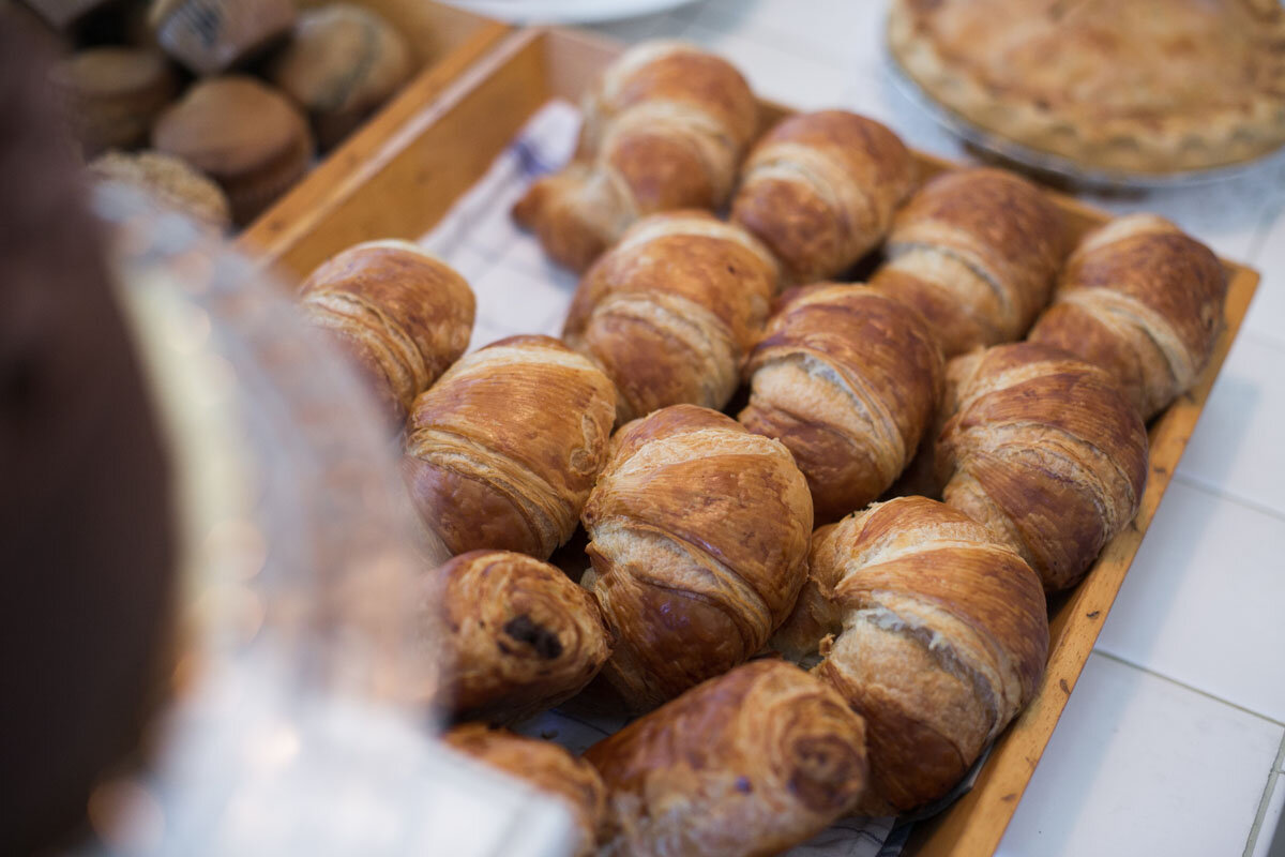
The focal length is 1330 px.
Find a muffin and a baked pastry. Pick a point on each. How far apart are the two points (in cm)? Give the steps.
Muffin: pixel (238, 140), depth ≈ 68.4 cm
Baked pastry: pixel (921, 642), depth ≈ 43.3 cm
Gap in the image plane ≈ 36.8 cm
Depth gap = 68.4 − 43.3 = 25.1 cm
Straight-line distance = √(gap in the image plane² + depth gap²) = √(36.8² + 25.1²) = 44.5 cm
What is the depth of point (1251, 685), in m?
0.514
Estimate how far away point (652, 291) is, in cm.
52.1
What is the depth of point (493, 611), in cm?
41.1
